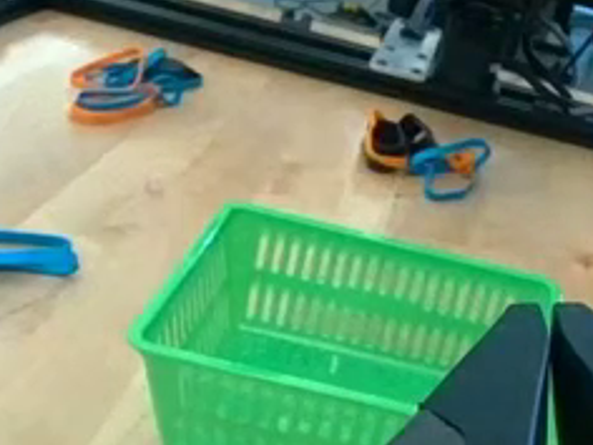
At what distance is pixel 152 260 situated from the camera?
42.6 cm

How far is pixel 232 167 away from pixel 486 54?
10.52 inches

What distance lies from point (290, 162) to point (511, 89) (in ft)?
0.877

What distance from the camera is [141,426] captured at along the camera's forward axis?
0.324 metres

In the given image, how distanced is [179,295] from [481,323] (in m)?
0.136

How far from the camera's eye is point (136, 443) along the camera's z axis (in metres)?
0.315

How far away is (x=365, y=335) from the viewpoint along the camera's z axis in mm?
373

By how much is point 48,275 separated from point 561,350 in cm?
33.9

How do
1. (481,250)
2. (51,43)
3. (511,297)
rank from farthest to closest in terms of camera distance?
(51,43) → (481,250) → (511,297)

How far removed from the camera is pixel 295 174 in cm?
53.6

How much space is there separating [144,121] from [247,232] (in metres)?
0.227

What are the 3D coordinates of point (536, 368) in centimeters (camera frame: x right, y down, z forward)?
(2.5, 1.5, 8.1)

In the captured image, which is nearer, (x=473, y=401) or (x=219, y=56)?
(x=473, y=401)

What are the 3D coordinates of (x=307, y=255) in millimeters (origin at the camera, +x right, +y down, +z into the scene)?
(6, 14, 367)

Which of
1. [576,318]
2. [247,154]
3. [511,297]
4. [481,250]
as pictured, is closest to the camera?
[576,318]

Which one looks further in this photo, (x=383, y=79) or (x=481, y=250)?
(x=383, y=79)

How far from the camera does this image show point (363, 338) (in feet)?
1.226

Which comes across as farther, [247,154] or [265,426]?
[247,154]

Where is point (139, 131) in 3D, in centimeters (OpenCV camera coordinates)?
(-9.7, -5.9, 55.6)

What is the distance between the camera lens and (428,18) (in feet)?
2.372

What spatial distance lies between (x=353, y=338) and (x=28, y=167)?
0.732ft

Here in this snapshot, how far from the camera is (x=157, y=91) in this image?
59.7 centimetres

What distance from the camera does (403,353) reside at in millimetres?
372
